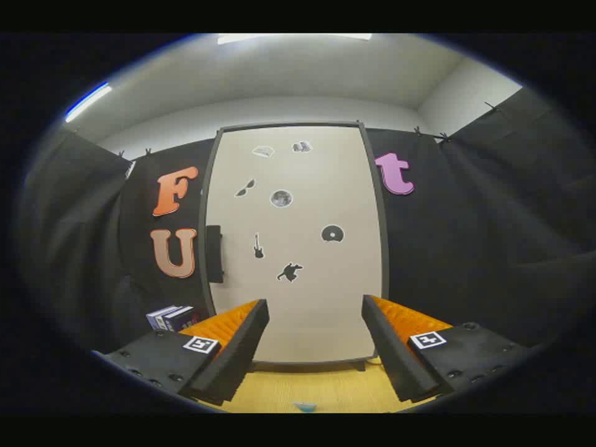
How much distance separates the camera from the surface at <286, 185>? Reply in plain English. The camera is 435 mm from the surface at <286, 185>.
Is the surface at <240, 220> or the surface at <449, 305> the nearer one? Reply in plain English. The surface at <240, 220>, I think.
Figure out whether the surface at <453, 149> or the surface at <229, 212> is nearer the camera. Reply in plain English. I'd say the surface at <229, 212>.
